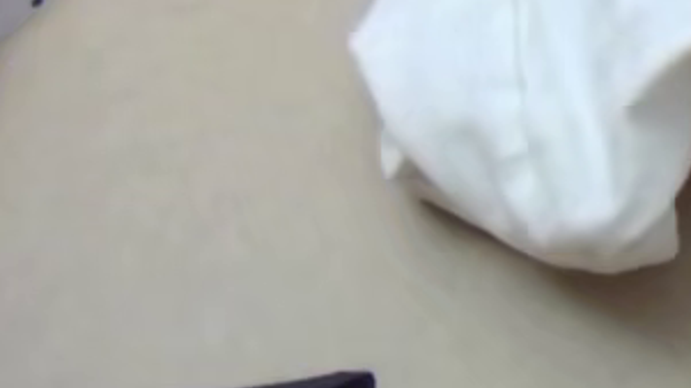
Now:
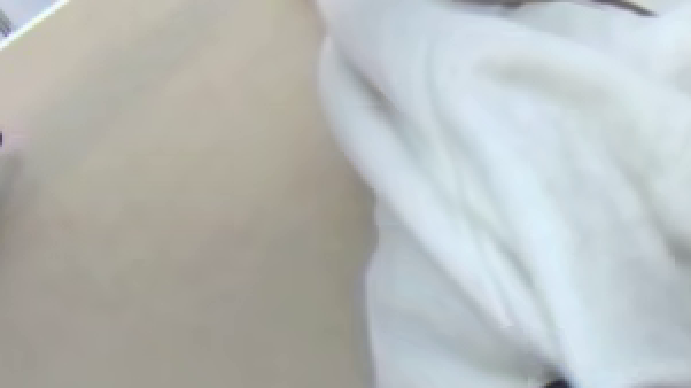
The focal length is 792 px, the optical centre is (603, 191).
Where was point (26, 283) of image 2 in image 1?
[94, 2]
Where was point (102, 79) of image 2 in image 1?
out of view
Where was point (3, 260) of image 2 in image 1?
out of view
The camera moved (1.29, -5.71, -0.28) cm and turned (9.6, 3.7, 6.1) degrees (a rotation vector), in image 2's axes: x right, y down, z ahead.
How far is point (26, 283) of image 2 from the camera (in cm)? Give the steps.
Same point in image 1: (94, 2)
Lens distortion: too large to triangulate
Depth by eye ≈ 31.4 cm
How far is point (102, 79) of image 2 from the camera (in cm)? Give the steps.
Same point in image 1: out of view, so can't triangulate
Depth by eye ≈ 43.4 cm
